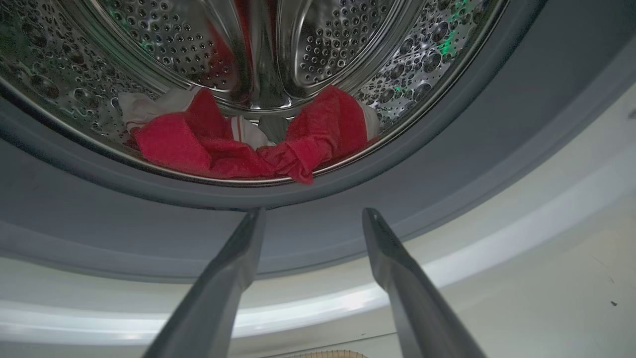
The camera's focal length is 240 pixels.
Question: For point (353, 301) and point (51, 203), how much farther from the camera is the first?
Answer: Point (353, 301) is 7.8 centimeters farther back.

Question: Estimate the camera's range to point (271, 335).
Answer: Estimated at 18.2 centimeters.

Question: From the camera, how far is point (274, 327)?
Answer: That's 17.9 centimeters.

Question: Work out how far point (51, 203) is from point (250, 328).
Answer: About 14.0 centimeters.

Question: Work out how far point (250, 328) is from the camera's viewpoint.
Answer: Approximately 17.7 centimeters.

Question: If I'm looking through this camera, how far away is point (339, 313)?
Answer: Somewhere near 18.6 centimeters.

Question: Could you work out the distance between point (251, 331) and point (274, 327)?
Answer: Roughly 1.6 centimeters.

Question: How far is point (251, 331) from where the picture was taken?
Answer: Close to 17.6 centimeters.

